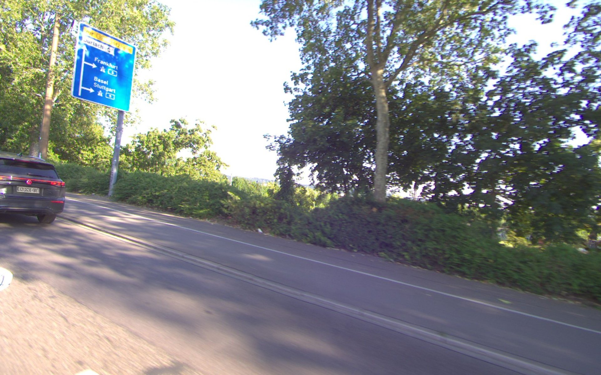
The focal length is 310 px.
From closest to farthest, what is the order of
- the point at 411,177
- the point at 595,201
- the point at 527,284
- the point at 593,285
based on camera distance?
the point at 593,285 → the point at 527,284 → the point at 595,201 → the point at 411,177

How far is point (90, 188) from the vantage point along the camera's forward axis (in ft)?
55.3

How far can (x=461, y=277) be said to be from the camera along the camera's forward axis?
7.52 m

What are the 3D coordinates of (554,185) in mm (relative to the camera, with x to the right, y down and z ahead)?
(6849, -269, 8377)

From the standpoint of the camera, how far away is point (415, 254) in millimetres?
8214

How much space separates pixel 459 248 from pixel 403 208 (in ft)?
6.24

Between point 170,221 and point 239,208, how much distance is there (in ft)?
8.17

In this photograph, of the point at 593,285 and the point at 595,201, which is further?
the point at 595,201

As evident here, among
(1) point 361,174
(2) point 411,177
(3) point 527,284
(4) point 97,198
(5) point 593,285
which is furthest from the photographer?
(4) point 97,198

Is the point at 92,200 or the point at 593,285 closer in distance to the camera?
the point at 593,285

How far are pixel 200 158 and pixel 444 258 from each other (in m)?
22.0

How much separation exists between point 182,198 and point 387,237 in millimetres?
8761

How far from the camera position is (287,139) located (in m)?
13.5

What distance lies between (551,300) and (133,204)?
15.6m

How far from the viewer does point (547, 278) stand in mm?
6931

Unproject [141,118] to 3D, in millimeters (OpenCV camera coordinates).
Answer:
(-13748, -6349, 26428)

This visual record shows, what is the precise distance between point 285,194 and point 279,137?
5.48 metres

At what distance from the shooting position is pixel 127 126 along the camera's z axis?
87.5 feet

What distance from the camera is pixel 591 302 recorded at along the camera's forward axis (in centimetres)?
646

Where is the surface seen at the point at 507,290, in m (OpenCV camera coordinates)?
(4.60, 2.03, 6.92)

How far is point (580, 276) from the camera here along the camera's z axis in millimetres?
6617

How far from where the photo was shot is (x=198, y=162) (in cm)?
2546
